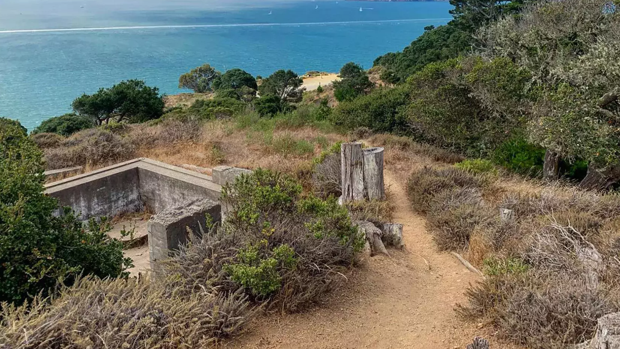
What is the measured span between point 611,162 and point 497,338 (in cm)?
630

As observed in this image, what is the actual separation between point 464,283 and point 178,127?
9742mm

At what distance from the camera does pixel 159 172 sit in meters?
8.65

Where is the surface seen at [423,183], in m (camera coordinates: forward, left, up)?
(7.75, -1.94, -0.15)

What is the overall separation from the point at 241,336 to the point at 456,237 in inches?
140

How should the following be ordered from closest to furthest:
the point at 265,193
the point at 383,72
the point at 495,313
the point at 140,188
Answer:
the point at 495,313, the point at 265,193, the point at 140,188, the point at 383,72

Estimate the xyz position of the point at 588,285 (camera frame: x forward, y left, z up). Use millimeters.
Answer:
(3768, -2322, -925)

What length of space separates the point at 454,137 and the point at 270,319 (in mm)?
9379

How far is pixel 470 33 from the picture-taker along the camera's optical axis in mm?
29855

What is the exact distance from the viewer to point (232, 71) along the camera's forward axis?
47503 millimetres

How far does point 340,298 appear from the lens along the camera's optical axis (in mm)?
4532

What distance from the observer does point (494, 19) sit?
93.7ft

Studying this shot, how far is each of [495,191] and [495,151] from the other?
3.79 meters

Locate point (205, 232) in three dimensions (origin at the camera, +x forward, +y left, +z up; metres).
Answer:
(5.47, 1.24, -0.68)

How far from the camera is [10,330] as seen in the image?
2.82 meters

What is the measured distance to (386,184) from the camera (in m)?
8.91

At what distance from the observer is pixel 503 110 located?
11.3m

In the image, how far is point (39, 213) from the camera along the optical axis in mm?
4222

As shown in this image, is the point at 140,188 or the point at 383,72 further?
the point at 383,72

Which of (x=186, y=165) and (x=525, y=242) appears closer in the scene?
(x=525, y=242)

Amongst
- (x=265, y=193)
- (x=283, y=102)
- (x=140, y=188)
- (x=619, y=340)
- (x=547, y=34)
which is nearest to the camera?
(x=619, y=340)

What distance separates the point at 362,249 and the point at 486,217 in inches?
76.8

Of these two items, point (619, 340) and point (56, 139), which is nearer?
point (619, 340)
